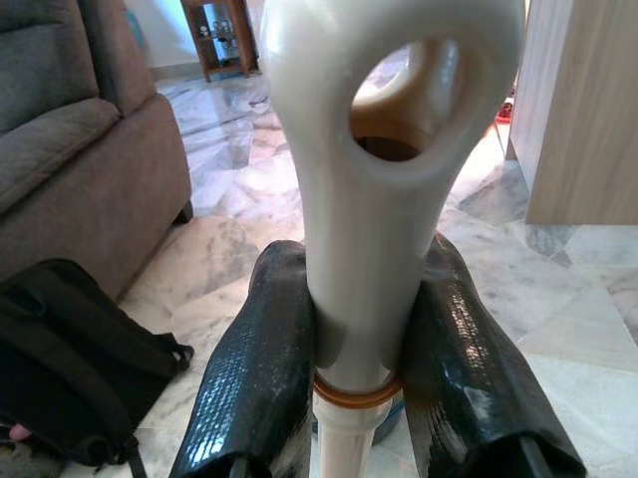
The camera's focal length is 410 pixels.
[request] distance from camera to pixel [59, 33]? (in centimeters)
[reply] 93.7
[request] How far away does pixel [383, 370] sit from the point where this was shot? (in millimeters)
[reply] 83
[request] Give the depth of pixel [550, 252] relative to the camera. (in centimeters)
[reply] 108.7
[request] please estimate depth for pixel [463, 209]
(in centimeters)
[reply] 128.8
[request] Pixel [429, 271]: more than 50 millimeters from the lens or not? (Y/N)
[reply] Y
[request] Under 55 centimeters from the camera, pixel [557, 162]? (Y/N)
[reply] N
